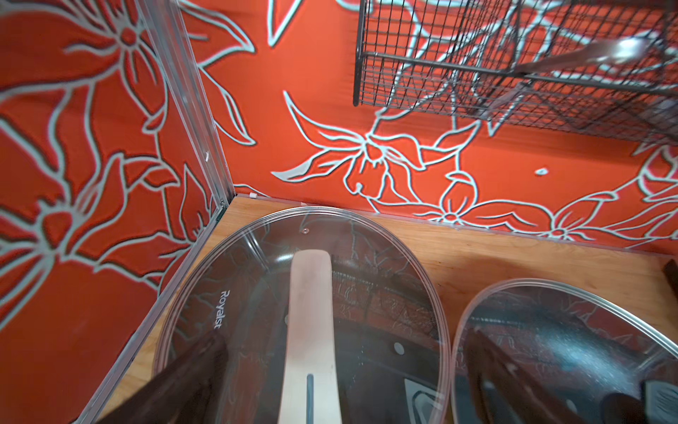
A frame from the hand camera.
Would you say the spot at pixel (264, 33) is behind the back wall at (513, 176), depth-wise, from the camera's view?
No
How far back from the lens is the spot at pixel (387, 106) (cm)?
36.4
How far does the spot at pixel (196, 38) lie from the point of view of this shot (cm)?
35.2
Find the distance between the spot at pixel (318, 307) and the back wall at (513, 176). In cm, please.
42.6
